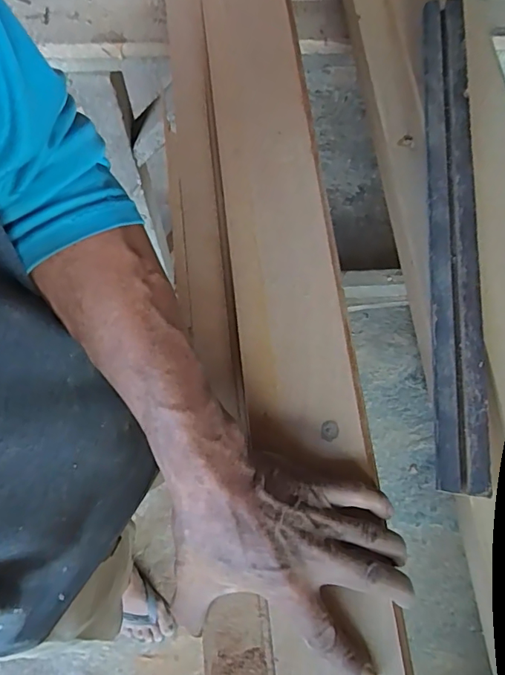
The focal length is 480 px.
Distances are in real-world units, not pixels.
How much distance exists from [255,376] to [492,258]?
0.231 metres

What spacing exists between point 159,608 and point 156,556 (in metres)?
0.111

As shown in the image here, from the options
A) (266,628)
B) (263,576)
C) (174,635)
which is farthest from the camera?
(174,635)

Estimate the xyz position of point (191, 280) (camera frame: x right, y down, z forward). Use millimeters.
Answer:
(-52, -48, 409)

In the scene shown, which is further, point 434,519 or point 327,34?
point 434,519

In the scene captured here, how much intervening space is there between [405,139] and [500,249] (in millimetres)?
140

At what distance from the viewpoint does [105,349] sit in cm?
29.7

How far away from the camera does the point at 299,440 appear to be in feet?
1.199

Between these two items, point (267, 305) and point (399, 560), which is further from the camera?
point (267, 305)

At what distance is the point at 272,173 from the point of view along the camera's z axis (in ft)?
1.428

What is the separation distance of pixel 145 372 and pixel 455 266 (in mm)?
272

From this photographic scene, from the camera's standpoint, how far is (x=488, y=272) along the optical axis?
40.9cm

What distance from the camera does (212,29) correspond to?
494mm

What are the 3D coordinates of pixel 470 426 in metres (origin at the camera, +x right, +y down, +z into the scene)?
(0.165, 0.067, 0.366)

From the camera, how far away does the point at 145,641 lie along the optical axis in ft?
3.641

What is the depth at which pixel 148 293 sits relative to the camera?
11.85 inches

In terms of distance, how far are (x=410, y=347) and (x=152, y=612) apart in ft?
3.012

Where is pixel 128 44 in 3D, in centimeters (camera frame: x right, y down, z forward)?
(-13.8, -32.8, 53.4)

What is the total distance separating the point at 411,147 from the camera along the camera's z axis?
0.461m

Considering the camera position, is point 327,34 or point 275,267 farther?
point 327,34

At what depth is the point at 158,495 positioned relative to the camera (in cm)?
119.6

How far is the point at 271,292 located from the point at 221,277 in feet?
0.152

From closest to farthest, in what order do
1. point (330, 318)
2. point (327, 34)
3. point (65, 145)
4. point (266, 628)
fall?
point (65, 145)
point (266, 628)
point (330, 318)
point (327, 34)
